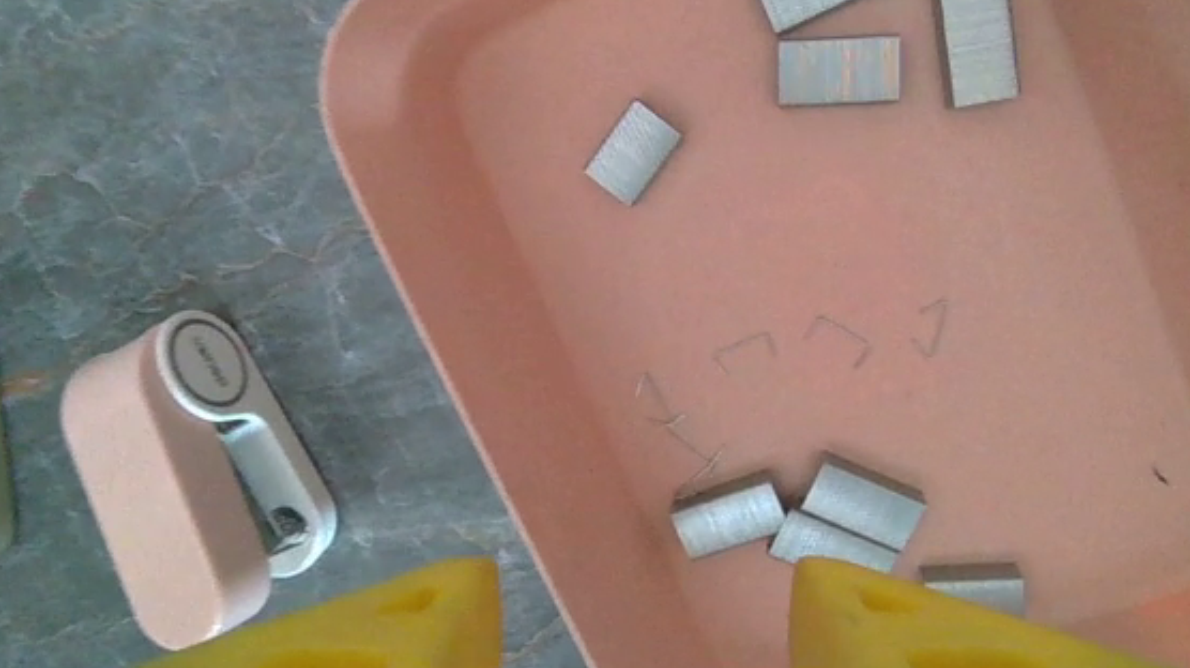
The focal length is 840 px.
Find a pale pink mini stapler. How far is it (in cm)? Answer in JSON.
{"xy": [210, 502], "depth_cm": 17.0}
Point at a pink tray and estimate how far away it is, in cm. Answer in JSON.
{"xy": [1071, 268], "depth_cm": 16.6}
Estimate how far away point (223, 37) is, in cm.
18.2
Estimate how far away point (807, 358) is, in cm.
17.7
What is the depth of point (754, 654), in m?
0.19
